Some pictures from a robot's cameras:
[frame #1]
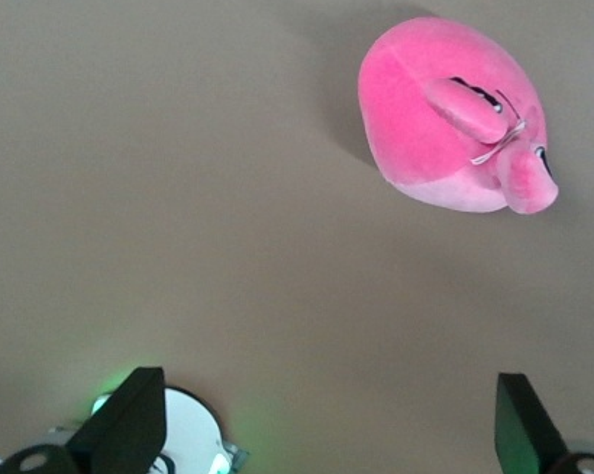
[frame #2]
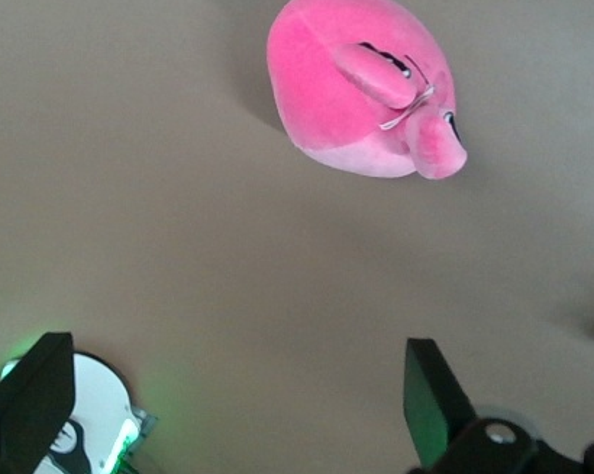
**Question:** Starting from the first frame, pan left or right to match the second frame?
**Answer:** right

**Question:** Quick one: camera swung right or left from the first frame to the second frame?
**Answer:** right

